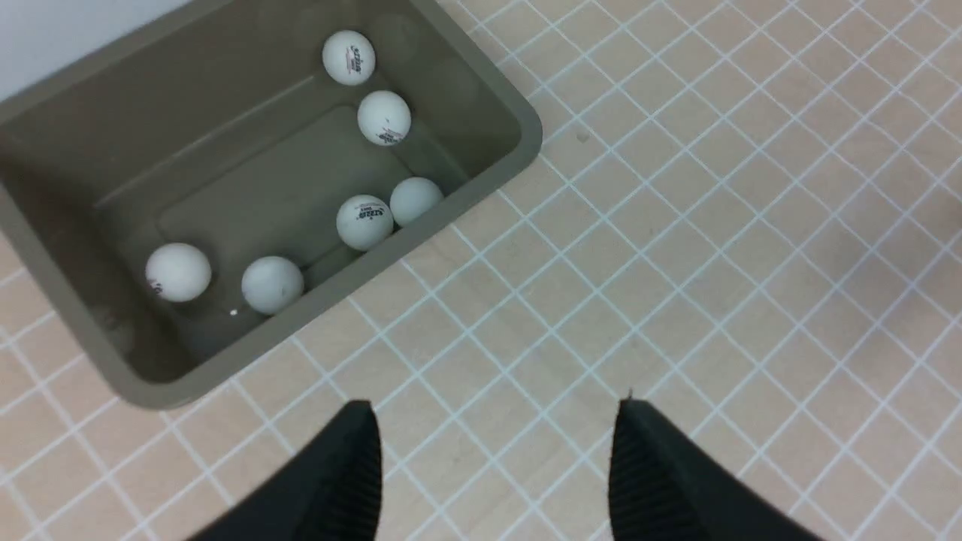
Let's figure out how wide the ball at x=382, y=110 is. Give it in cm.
Close to 3.9 centimetres.
